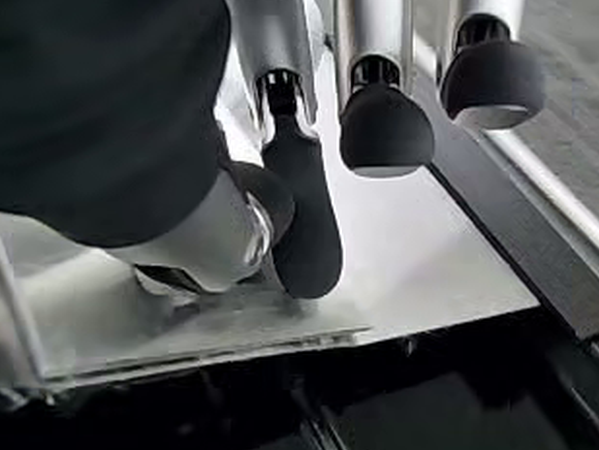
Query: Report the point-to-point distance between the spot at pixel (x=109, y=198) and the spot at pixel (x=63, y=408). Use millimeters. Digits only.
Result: 92
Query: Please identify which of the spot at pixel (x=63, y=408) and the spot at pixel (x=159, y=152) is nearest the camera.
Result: spot at pixel (x=159, y=152)
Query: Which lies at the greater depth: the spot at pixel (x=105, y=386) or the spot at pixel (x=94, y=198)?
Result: spot at pixel (x=105, y=386)
